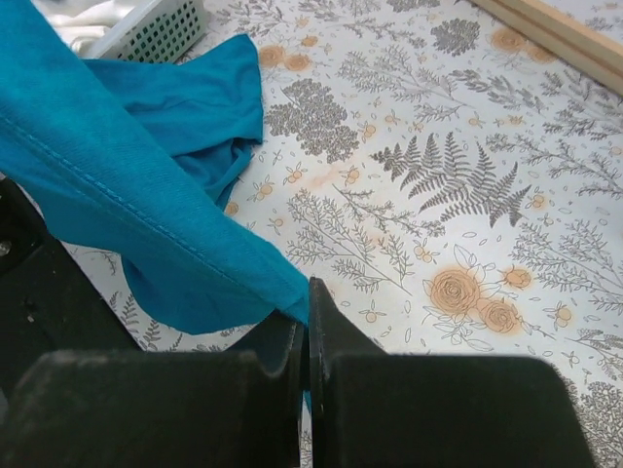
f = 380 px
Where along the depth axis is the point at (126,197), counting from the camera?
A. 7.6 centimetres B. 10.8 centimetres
B.

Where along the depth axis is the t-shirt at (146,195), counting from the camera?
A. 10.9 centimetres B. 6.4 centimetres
A.

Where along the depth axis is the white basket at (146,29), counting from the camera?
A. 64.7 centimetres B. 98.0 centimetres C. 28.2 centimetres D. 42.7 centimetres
D.

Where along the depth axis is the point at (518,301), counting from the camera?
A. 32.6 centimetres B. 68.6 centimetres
A.

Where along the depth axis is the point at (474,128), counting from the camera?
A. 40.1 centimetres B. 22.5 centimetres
A.

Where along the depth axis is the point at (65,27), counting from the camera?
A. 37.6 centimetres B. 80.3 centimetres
A.

